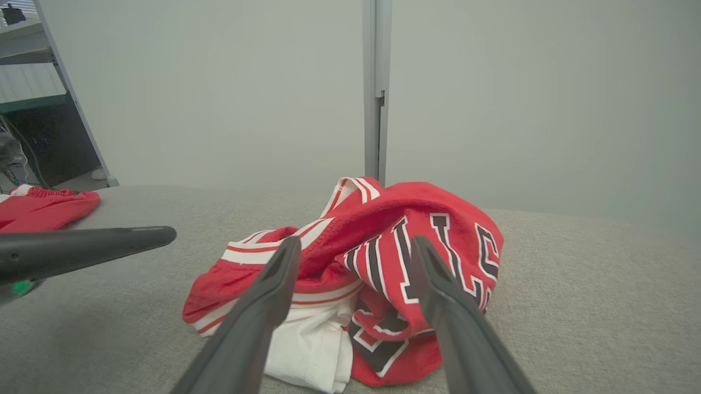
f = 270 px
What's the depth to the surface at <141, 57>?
About 72.7 centimetres
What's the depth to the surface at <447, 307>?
About 7.5 centimetres
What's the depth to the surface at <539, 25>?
About 48.8 centimetres
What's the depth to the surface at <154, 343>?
About 19.4 centimetres
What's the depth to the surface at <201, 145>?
About 81.4 centimetres
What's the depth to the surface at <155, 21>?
About 67.4 centimetres
